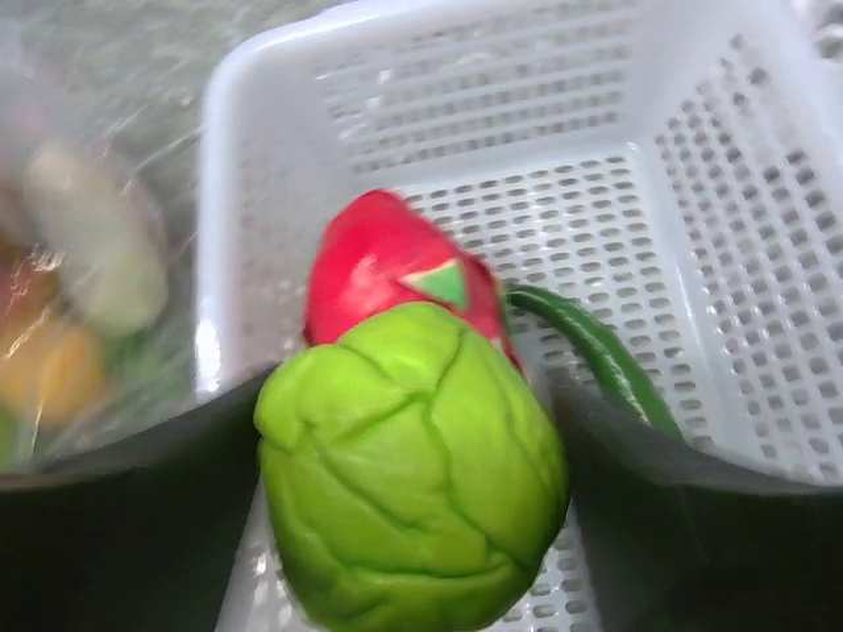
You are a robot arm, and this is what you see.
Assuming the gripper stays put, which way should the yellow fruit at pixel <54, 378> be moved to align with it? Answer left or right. right
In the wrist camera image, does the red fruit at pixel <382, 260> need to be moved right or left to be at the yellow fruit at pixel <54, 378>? left
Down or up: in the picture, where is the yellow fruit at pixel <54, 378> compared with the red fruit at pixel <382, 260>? down
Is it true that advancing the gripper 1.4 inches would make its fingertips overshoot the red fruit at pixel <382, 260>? nope
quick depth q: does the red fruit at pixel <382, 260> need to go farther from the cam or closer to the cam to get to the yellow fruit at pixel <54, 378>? farther
